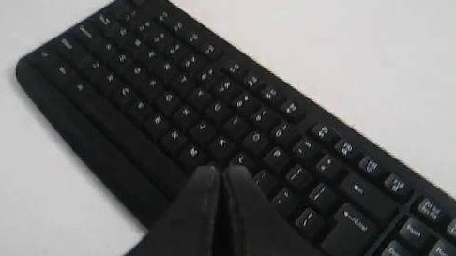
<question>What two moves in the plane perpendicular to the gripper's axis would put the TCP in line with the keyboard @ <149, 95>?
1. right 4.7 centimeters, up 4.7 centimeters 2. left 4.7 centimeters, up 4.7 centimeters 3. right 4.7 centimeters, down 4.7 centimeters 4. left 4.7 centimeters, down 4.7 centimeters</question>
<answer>4</answer>
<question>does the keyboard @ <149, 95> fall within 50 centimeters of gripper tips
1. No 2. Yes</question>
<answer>2</answer>
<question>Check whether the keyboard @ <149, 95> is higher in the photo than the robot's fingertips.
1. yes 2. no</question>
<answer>1</answer>
